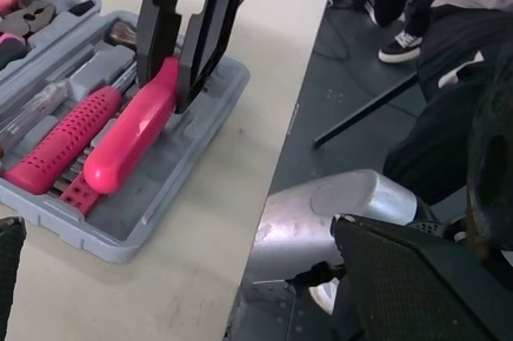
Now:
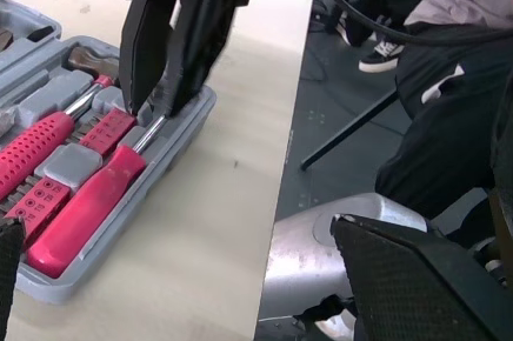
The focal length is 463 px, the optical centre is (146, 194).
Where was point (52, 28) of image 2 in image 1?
[93, 3]
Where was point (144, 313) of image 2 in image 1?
[196, 273]
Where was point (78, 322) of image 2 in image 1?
[140, 280]
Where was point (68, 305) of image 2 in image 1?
[130, 263]
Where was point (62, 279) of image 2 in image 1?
[129, 241]
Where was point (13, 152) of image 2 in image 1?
[71, 124]
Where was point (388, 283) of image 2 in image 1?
on the gripper
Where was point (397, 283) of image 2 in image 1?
on the gripper
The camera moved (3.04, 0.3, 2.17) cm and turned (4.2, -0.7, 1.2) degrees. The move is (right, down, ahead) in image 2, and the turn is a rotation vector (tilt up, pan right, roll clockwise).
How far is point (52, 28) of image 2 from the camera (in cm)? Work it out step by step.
Match in image 1: (93, 3)
Lens distortion: small
Corrected for the turn = (93, 3) rotated by (-4.2, 0.7, -1.2) degrees = (97, 43)
Disparity in x = 97 - 52 = 45 px
Pixels from centre = 97 - 146 = -49 px
Depth = (focal length * move right - pixels from centre * move ahead) / disparity = (463 * 3.04 - (-49) * 2.17) / 45 = (1407.52 - (-106.33)) / 45 = 1513.85 / 45 = 33.6 cm
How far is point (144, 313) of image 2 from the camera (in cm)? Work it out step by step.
Match in image 1: (196, 273)
Lens distortion: small
Corrected for the turn = (196, 273) rotated by (-4.2, 0.7, -1.2) degrees = (205, 307)
Disparity in x = 205 - 144 = 61 px
Pixels from centre = 205 - 146 = 59 px
Depth = (focal length * move right - pixels from centre * move ahead) / disparity = (463 * 3.04 - 59 * 2.17) / 61 = (1407.52 - 128.03) / 61 = 1279.49 / 61 = 21.0 cm
